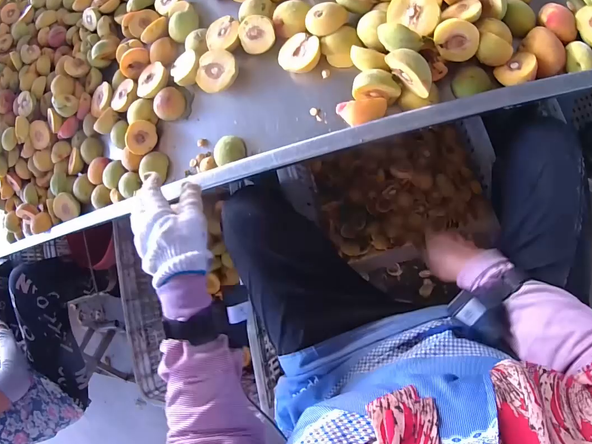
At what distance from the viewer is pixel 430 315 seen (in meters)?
0.36

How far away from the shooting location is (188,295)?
0.33 metres

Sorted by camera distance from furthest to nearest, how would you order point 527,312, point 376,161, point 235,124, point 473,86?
point 376,161 → point 235,124 → point 473,86 → point 527,312

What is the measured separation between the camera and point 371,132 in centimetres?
37.0

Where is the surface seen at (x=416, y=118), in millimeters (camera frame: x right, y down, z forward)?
(134, -114, 353)

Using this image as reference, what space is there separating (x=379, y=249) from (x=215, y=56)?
430 millimetres

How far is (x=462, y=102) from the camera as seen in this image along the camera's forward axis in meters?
0.32

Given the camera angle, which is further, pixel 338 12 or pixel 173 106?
pixel 173 106

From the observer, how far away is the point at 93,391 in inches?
46.43

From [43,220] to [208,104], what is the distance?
1.509 ft

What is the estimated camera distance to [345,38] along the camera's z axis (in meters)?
0.40

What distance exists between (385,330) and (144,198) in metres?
0.32

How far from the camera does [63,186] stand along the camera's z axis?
59.2cm

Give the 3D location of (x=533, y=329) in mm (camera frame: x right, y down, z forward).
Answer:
(249, 117, 284)

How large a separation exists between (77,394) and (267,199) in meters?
0.87

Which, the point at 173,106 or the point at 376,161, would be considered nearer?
the point at 173,106

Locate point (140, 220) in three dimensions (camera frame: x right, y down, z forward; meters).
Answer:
(-0.180, 0.000, 0.369)

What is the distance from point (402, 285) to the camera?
763mm

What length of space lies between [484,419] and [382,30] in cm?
40.5

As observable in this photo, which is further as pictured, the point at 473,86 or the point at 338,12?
the point at 338,12

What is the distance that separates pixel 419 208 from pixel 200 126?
1.323 feet

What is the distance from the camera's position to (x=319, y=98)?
0.45 metres

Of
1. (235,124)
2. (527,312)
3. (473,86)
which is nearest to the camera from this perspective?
(527,312)
